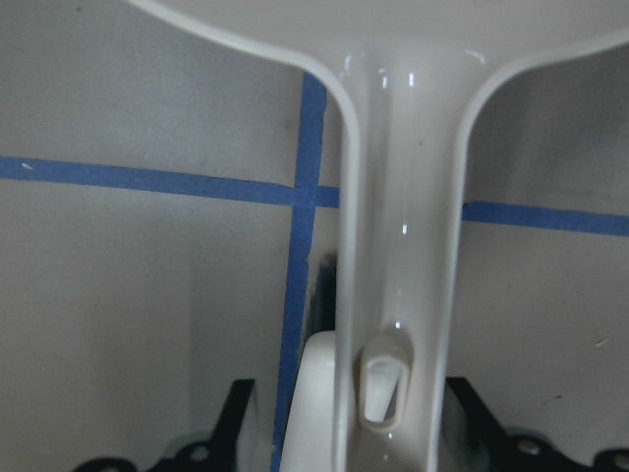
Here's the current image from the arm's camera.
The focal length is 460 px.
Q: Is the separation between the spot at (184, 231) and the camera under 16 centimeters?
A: No.
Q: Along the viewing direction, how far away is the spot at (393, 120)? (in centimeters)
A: Approx. 16.9 centimeters.
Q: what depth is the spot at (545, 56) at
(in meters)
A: Approx. 0.162 meters.
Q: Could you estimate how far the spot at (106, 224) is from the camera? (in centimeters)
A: Approx. 20.2 centimeters.
